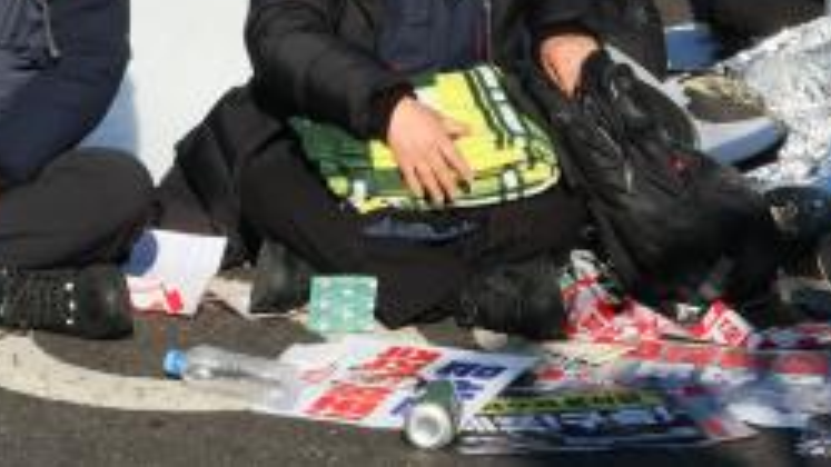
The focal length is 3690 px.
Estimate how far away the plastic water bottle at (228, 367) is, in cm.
660.5
